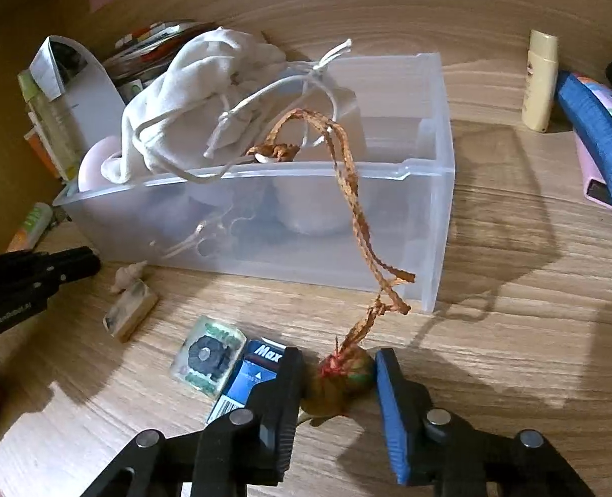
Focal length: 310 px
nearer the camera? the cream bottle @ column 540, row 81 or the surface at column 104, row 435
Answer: the surface at column 104, row 435
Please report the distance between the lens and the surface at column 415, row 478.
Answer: 5.4 cm
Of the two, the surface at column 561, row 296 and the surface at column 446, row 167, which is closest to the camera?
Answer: the surface at column 446, row 167
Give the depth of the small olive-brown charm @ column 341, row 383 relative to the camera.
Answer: 10.5 cm
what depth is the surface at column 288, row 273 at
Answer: 15.5 cm
